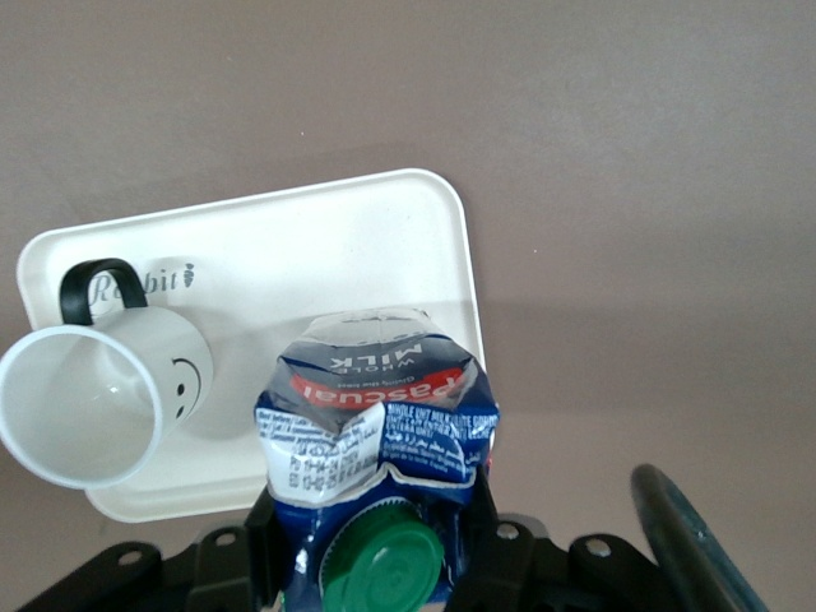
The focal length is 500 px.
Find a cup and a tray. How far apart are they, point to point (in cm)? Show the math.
Cup: at (94, 392), depth ≈ 33.4 cm
Tray: at (253, 267), depth ≈ 33.8 cm
Gap in the image plane ≈ 13.7 cm
Depth gap = 33.8 - 33.4 = 0.4 cm
Total distance = √(gap in the image plane² + depth gap²) = √(13.7² + 0.4²) = 13.7 cm
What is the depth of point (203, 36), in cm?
31.5
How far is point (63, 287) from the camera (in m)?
0.271
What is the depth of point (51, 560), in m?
0.391
